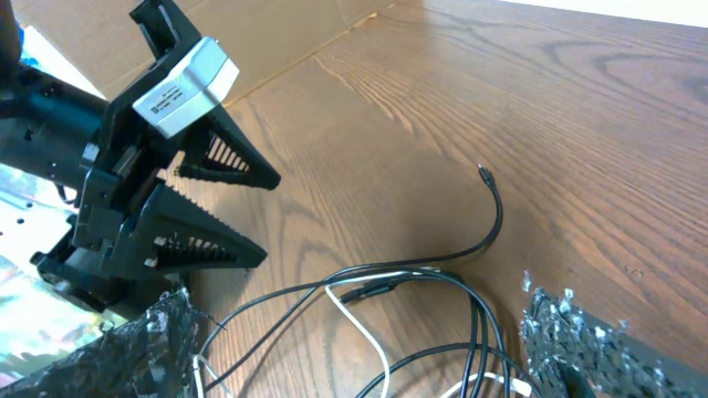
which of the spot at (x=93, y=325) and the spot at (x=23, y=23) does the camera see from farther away Probably the spot at (x=23, y=23).
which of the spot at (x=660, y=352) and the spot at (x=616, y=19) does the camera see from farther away Probably the spot at (x=616, y=19).
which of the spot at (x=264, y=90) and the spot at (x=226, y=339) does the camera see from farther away Probably the spot at (x=264, y=90).
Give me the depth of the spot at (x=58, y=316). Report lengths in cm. That's 36.2 centimeters.
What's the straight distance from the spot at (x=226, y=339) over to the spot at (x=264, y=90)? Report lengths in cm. Roughly 64.2 centimeters in a straight line.
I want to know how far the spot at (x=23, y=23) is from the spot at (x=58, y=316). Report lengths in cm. Somewhere around 63.9 centimeters.
